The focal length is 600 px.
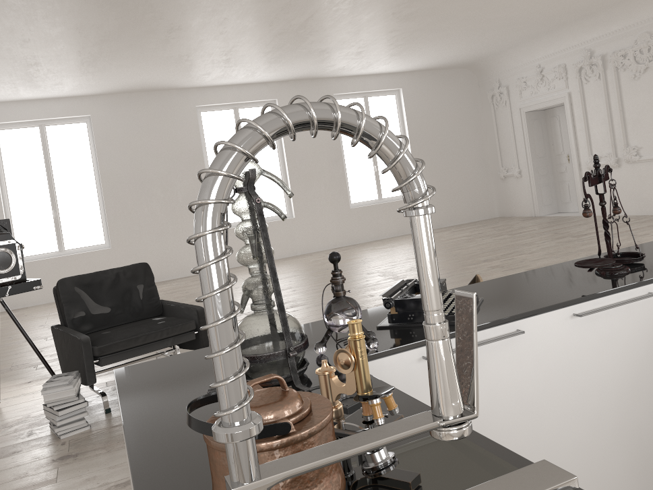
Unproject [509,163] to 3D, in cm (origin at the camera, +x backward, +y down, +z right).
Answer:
(-1430, -197, 442)

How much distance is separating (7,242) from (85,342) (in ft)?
3.33

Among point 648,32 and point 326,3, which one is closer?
point 326,3

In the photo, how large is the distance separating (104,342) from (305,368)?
10.5 feet

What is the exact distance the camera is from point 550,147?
45.0 ft

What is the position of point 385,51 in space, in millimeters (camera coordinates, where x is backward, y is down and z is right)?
(-11287, -3740, 1136)

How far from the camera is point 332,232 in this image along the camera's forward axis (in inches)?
528

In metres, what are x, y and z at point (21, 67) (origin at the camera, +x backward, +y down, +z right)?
(-8.67, -2.64, -4.53)

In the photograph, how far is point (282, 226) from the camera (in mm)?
12958

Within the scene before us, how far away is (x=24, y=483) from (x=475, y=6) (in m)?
8.46

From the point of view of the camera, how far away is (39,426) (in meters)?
4.37

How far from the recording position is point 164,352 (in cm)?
511

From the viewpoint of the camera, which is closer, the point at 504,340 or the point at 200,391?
the point at 200,391

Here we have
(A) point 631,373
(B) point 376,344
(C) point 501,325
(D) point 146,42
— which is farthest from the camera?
(D) point 146,42

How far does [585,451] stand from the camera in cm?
213

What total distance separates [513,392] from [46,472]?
285 cm

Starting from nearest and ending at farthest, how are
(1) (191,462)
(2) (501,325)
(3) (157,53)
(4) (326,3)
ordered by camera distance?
1. (1) (191,462)
2. (2) (501,325)
3. (4) (326,3)
4. (3) (157,53)

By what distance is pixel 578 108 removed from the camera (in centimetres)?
1202

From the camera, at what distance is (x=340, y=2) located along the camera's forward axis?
7775 mm

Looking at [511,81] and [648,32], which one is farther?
[511,81]

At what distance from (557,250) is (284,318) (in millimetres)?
7813

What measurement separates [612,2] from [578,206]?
4.24 metres

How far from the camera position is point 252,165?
1.62m
